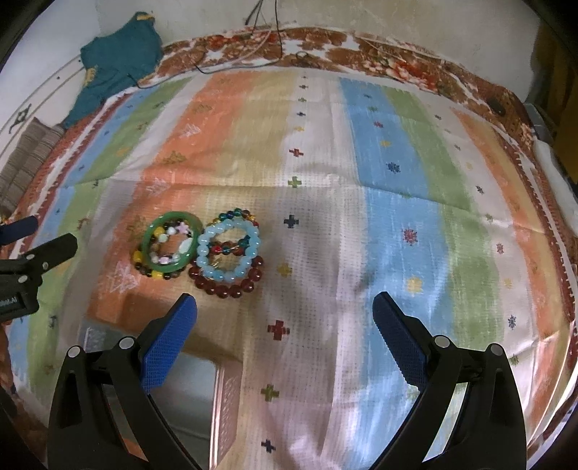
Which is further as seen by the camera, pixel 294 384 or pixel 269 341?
pixel 269 341

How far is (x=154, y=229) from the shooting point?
23.4cm

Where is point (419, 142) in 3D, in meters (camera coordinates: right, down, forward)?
(0.237, -0.170, 0.325)

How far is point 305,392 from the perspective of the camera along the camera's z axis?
0.154 metres

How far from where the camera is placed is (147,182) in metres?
0.271

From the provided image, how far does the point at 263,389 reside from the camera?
0.156 meters

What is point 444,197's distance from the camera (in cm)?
26.5

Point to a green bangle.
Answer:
(171, 241)

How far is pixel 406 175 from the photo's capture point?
0.918ft

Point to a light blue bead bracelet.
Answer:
[228,251]

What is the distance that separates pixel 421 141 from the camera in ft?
1.072

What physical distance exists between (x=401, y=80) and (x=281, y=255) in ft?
2.119

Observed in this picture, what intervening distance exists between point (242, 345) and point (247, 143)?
10.49 inches

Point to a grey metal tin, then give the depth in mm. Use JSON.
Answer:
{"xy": [202, 391], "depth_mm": 107}

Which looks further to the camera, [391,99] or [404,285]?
[391,99]

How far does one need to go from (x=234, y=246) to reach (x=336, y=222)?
11.1cm

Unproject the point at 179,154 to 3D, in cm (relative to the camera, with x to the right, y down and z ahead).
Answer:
(-17.0, -12.8, 30.0)

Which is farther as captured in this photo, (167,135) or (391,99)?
(391,99)

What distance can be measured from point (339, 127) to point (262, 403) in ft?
1.252

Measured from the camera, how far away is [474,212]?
0.256 metres
